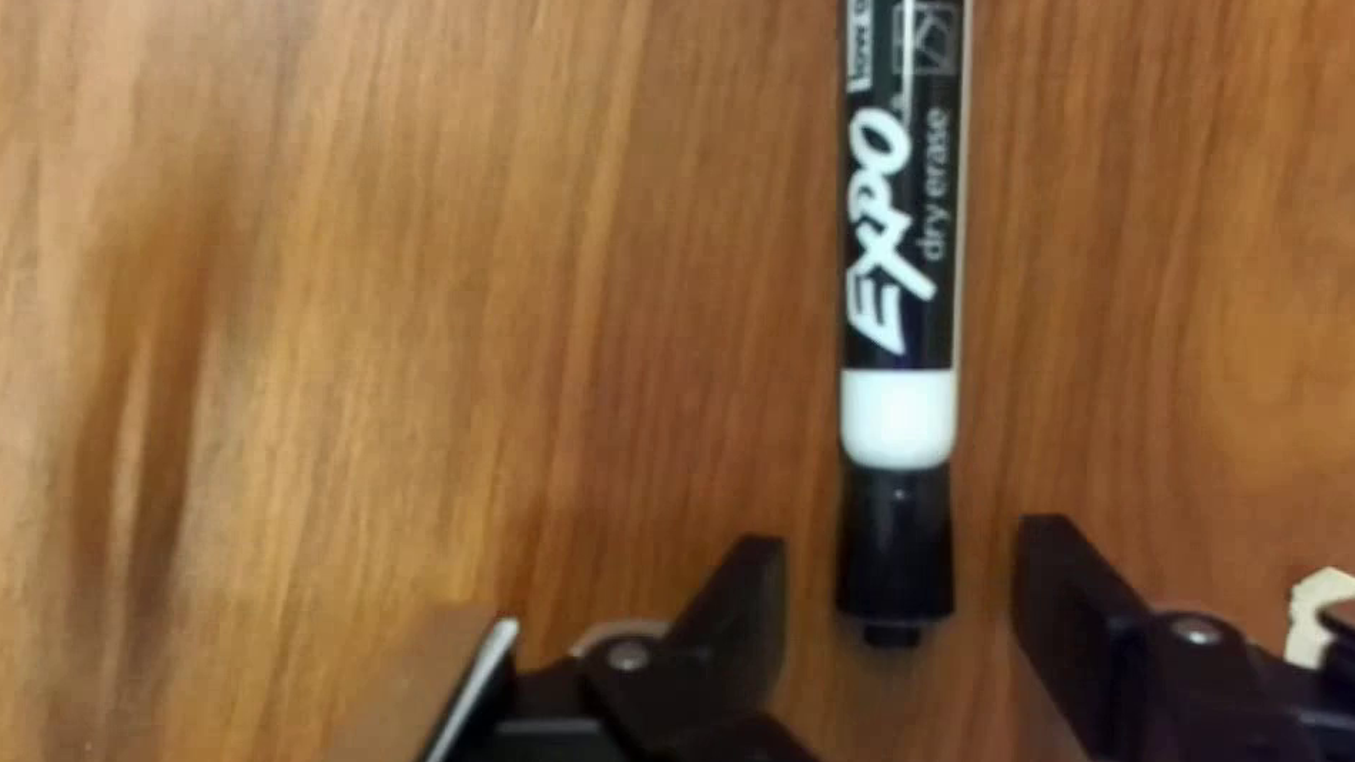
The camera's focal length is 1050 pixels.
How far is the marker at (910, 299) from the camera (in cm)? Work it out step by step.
True size ≈ 1.6 cm
Edges: (843, 298), (957, 300)
Size in pixels = sqrt((957 - 843)^2 + (300 - 298)^2) = 114 px
Distance = focal length * true size / size in pixels = 1050 * 1.6 / 114 = 14.7 cm
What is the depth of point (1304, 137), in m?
0.162
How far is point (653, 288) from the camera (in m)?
0.149
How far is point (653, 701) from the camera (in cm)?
11.1
